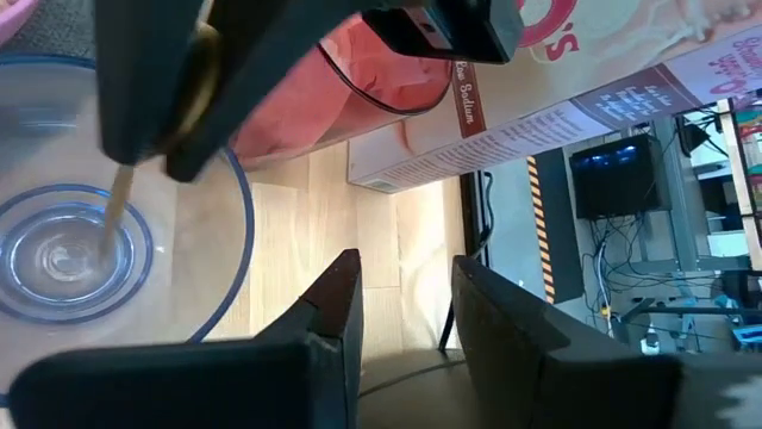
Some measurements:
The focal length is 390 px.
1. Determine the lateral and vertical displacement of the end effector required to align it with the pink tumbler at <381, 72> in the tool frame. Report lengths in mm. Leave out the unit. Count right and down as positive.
-9, -53
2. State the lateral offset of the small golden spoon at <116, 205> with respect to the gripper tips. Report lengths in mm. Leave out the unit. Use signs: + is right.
-161
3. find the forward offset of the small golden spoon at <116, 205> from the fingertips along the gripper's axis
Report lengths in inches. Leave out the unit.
4.4
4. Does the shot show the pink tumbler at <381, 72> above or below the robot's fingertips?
above
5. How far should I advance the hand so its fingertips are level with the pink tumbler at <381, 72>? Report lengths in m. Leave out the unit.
0.137
